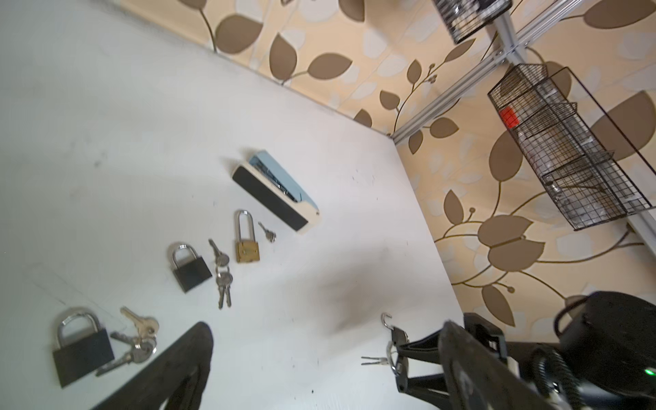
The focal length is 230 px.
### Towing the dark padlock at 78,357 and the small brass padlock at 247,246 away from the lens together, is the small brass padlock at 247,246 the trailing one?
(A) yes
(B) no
B

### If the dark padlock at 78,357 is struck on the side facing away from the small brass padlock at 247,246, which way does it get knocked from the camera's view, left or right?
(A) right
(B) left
A

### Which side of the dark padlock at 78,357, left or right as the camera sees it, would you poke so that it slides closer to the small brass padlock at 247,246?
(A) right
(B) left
B

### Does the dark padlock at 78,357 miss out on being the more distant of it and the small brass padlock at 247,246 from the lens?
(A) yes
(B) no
A

